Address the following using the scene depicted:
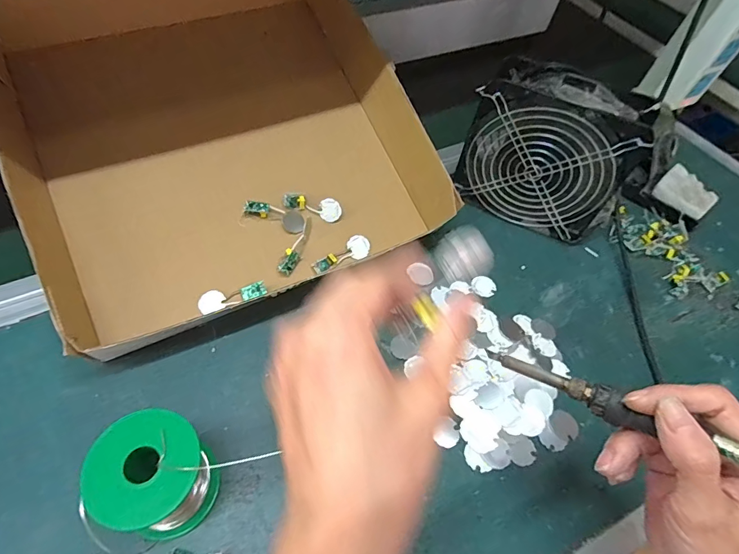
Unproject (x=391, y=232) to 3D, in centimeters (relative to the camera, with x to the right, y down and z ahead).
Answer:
(2.2, -4.9, 46.3)

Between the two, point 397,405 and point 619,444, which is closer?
point 397,405

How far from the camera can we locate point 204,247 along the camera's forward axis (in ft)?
1.337

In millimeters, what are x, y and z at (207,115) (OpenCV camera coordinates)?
(-195, -193, 498)

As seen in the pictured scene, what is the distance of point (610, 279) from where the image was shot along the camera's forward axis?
466mm

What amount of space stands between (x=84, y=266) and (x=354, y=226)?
0.849 ft

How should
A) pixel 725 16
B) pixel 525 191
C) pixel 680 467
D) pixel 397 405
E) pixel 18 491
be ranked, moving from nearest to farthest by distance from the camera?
pixel 397 405
pixel 680 467
pixel 18 491
pixel 525 191
pixel 725 16

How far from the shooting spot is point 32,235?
0.330 meters

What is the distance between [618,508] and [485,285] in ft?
0.696

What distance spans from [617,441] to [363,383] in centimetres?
18.1

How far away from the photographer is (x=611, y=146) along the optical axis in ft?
1.288

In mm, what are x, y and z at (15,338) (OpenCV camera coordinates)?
(-314, 54, 357)

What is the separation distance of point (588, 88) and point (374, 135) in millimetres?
216

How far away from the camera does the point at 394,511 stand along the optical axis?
15.1 centimetres

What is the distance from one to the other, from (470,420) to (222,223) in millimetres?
294

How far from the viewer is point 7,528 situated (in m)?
0.281

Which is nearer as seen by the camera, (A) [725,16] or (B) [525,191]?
(B) [525,191]

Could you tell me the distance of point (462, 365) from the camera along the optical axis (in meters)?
0.387

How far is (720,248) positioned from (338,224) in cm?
43.2

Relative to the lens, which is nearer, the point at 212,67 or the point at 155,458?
the point at 155,458

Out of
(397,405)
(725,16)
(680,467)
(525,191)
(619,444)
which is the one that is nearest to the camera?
(397,405)

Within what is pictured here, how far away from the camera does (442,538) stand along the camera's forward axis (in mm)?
313

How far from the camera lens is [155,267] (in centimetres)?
38.8
